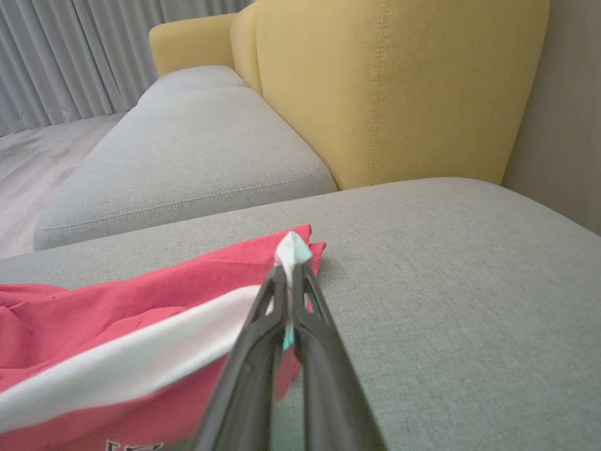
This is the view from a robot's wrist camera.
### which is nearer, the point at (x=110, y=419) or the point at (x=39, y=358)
point at (x=110, y=419)

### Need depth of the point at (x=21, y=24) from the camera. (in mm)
2635

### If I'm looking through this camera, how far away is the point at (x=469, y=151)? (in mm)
549

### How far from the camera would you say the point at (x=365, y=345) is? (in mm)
201

